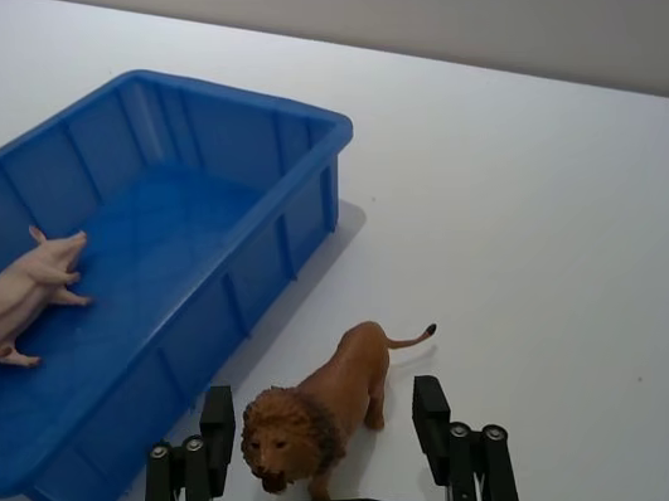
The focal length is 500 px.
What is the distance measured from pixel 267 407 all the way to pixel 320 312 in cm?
12.0

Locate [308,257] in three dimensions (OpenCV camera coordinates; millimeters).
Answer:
(-16, 4, 304)

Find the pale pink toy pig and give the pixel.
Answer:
[15, 301]

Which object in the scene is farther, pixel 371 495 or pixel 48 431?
pixel 371 495

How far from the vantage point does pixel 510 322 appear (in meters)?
0.268

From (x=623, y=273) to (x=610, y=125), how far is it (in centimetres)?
15.9

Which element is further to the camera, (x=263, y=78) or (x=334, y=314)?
(x=263, y=78)

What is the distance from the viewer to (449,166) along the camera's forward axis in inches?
14.53

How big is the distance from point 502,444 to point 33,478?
0.147m

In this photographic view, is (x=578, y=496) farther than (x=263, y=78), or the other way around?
(x=263, y=78)

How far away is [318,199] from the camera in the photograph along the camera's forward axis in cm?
28.8

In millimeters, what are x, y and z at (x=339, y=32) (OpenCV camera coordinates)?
(5, -227, 525)

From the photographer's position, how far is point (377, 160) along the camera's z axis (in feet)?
1.242

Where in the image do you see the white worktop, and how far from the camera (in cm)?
[538, 220], 32.4 cm

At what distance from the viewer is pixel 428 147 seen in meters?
0.387

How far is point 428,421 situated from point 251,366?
0.399 feet

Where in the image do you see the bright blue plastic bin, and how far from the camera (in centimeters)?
(324, 125), 28.7 centimeters

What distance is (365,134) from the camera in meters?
0.406

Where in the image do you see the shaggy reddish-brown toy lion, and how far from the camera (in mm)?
[339,382], 190 mm

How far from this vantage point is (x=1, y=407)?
9.33 inches

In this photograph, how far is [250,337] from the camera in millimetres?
265
